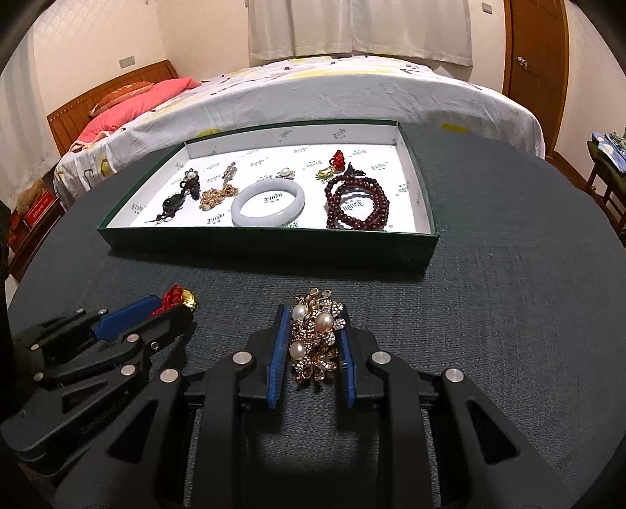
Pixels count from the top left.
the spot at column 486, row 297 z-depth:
0.132 m
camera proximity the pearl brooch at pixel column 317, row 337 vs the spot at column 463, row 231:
the pearl brooch at pixel column 317, row 337
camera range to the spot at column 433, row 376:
0.067 m
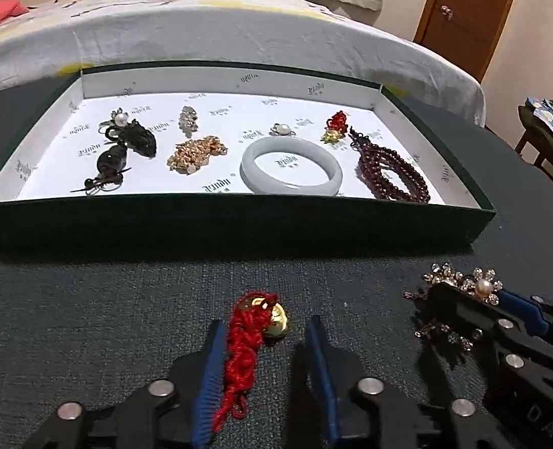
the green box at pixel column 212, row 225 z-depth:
0.145 m
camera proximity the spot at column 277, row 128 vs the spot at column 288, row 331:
the spot at column 288, row 331
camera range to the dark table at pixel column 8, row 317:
0.104 m
